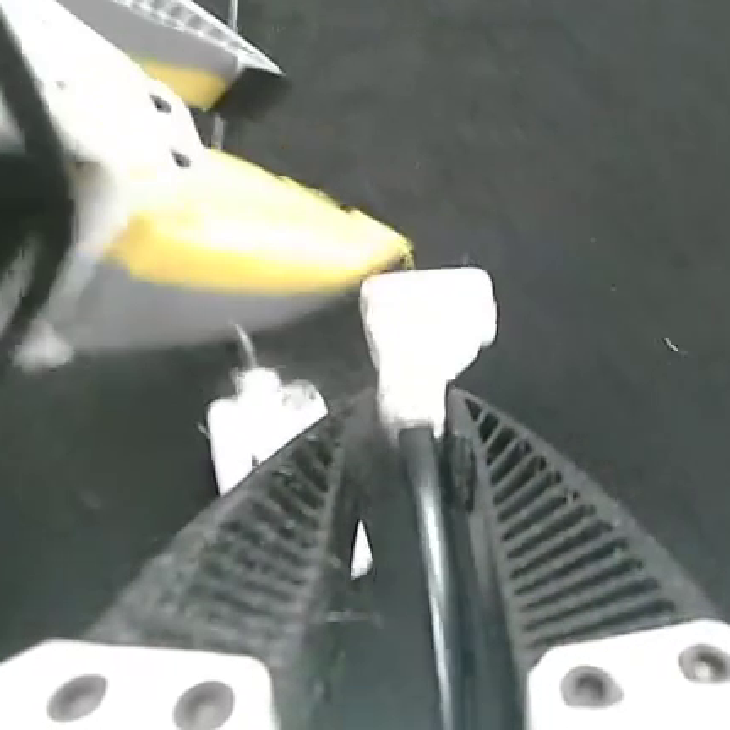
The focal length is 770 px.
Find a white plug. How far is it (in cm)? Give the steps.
Position in the image: (431, 320)
Edges: (426, 271), (436, 435)
Size in the image = √((436 − 426)² + (435 − 271)²) = 164 px
Actual size ≈ 2.7 cm
Depth = focal length × actual size ÷ size in the image = 770 × 2.7 ÷ 164 = 12.7 cm
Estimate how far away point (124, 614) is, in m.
0.081
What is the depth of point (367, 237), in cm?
13.2
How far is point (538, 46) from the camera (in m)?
0.262
